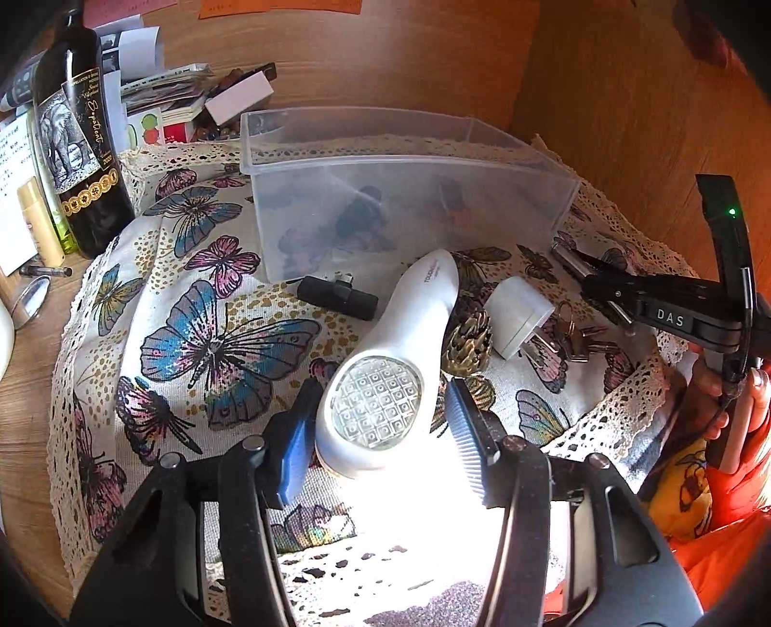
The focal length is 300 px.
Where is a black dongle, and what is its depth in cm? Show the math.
Location: (338, 297)
Opposite edges: (302, 280), (377, 304)
Size in the image = √((377 − 302)² + (304 − 280)²) = 79 px
Actual size ≈ 4.5 cm
Distance = focal length × actual size / size in the image = 300 × 4.5 / 79 = 17.1 cm
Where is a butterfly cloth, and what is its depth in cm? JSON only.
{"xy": [212, 338], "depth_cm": 13.3}
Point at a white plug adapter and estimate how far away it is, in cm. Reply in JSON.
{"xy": [518, 314], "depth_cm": 13.9}
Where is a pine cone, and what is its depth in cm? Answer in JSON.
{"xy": [468, 340], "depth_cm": 13.6}
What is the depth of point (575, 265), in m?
0.22
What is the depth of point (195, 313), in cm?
13.9
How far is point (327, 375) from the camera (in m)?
0.13
